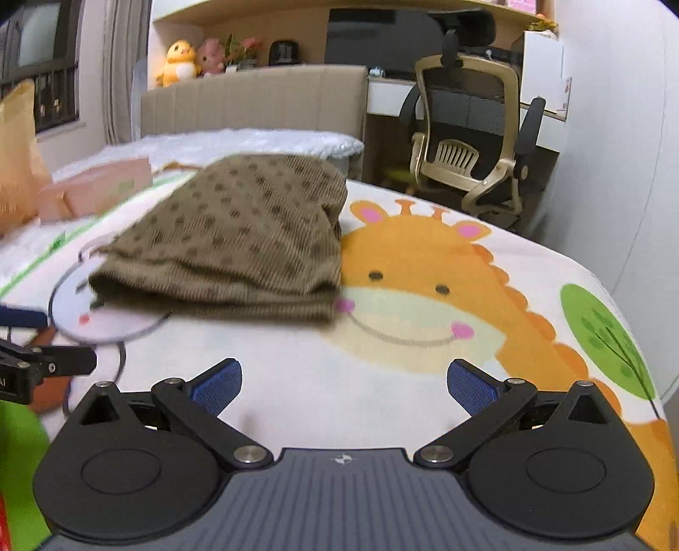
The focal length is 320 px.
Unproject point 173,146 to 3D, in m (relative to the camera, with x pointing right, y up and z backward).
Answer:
(-0.702, 0.593, -1.063)

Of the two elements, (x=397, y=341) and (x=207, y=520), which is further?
(x=397, y=341)

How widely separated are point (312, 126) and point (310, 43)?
0.784 m

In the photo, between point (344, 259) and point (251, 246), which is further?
point (344, 259)

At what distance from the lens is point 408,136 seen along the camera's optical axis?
1.262 m

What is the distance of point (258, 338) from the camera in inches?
8.52

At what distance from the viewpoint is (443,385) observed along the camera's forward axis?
190 mm

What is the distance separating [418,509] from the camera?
42mm

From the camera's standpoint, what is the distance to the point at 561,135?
1.073m

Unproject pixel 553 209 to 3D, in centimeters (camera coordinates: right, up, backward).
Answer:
(96.0, 37.7, -120.2)

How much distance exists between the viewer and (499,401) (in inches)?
2.95

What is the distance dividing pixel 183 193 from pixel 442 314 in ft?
0.870

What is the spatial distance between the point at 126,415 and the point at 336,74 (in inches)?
58.29

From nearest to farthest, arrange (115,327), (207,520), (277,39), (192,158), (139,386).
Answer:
1. (207,520)
2. (139,386)
3. (115,327)
4. (192,158)
5. (277,39)

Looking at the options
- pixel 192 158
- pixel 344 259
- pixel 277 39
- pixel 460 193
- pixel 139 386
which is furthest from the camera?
pixel 277 39

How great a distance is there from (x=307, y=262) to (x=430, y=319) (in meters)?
0.110

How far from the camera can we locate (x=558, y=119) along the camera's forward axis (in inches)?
41.19

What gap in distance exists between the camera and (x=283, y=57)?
61.41 inches

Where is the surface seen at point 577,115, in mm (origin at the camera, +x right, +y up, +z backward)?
(974, 735, -906)

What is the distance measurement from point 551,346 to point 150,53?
2583 mm

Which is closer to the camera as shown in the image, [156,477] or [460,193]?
[156,477]

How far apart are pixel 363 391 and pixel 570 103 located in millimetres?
1519

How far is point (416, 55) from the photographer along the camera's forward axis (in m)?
1.328
